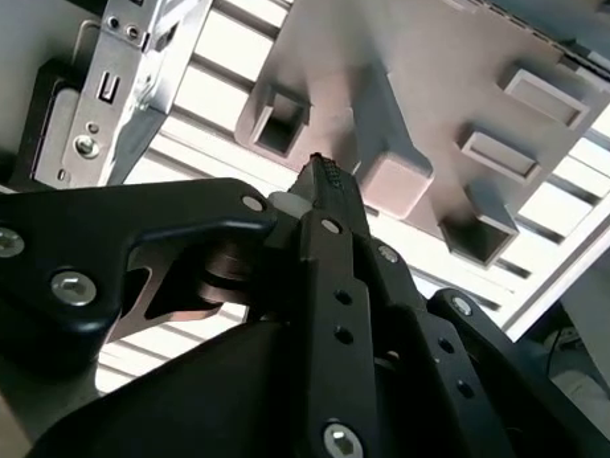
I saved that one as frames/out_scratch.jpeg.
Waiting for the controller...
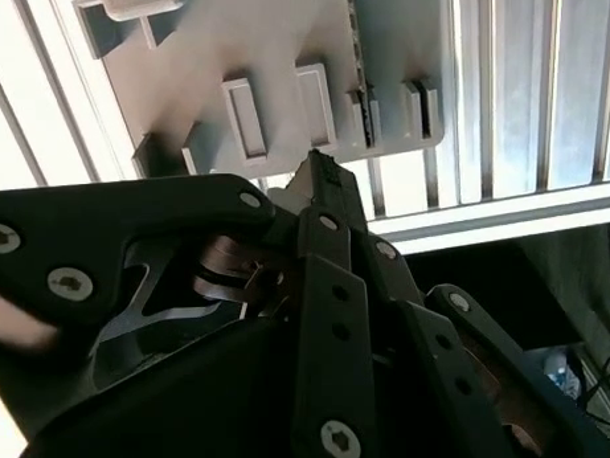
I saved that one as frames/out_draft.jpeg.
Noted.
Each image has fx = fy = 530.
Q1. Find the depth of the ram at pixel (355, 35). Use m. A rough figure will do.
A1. 0.31

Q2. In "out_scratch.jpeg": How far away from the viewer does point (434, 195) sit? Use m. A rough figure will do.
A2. 0.39

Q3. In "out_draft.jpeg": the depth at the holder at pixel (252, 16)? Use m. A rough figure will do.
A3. 0.31

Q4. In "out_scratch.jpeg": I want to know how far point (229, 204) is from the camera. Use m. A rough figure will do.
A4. 0.11

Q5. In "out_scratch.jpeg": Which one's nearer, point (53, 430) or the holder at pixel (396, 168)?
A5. point (53, 430)

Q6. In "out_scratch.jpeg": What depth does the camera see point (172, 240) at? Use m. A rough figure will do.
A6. 0.10

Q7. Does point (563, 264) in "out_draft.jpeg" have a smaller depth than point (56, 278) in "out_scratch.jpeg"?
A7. no

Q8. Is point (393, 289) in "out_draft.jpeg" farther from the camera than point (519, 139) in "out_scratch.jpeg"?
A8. no

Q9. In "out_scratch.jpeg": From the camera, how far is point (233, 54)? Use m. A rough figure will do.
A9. 0.34

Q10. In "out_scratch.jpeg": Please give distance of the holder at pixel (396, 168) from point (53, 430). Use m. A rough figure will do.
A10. 0.19

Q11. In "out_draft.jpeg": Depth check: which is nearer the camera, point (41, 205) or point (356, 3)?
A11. point (41, 205)

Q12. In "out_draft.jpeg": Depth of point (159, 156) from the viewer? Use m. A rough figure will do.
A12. 0.36

